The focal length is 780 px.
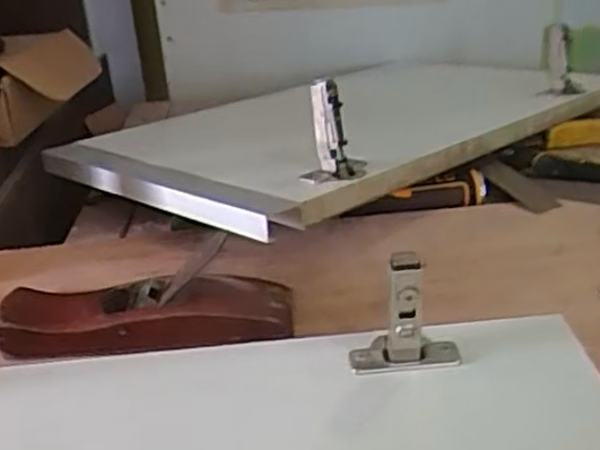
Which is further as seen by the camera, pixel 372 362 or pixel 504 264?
pixel 504 264

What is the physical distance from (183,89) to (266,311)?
738 millimetres

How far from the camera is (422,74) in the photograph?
3.316 feet

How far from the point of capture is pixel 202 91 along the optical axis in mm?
1192

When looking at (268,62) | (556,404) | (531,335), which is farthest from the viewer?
(268,62)

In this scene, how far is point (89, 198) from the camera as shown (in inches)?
29.78

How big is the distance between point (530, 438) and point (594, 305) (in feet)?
0.524

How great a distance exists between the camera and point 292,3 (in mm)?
1073

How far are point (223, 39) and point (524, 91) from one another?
1.505 feet

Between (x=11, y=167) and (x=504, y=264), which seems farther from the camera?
(x=11, y=167)

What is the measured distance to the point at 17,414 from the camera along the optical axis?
1.380ft

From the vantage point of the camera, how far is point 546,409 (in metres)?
0.405

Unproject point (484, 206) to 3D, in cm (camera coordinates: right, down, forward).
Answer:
(15.6, -1.6, 66.7)

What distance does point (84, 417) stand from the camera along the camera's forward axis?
41.4 cm

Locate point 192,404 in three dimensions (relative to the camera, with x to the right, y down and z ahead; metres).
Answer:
(-0.058, 0.097, 0.419)

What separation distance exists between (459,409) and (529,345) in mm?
71

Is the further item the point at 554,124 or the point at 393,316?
the point at 554,124

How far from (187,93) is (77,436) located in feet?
2.785

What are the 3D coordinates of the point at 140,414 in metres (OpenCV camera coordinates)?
(-0.085, 0.101, 0.414)

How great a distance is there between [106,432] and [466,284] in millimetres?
279

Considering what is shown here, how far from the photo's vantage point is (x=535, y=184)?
0.696m

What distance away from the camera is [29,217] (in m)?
0.750

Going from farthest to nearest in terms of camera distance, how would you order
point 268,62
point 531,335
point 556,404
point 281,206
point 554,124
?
point 268,62 > point 554,124 > point 281,206 > point 531,335 > point 556,404
